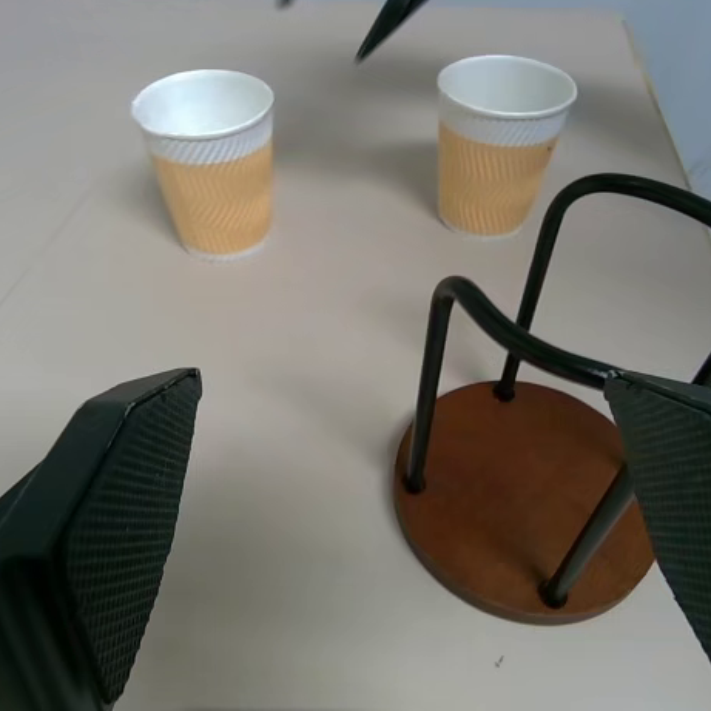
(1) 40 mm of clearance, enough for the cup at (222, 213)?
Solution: no
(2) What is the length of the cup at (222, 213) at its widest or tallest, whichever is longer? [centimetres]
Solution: 9.9 cm
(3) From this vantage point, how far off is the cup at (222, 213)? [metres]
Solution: 0.323 m
